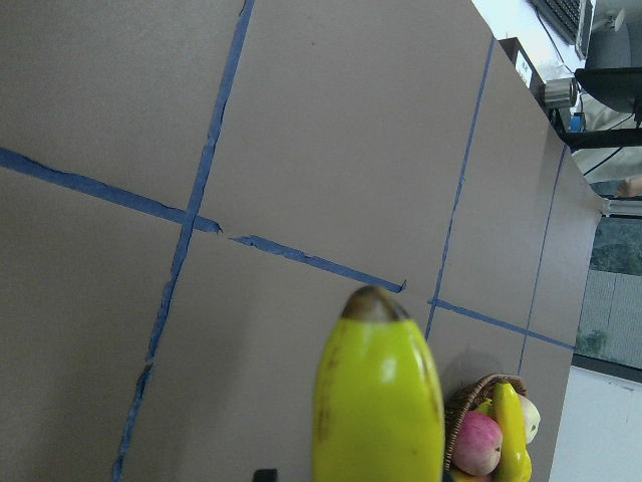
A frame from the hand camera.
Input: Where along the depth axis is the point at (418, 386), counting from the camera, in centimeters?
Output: About 17.4 cm
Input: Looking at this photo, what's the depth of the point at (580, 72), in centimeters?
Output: About 90.5 cm
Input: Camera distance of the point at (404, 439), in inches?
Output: About 6.6 in
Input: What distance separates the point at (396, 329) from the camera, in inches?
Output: About 7.8 in
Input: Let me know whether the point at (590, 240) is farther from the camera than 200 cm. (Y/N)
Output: N
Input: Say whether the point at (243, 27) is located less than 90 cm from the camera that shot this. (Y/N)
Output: Y
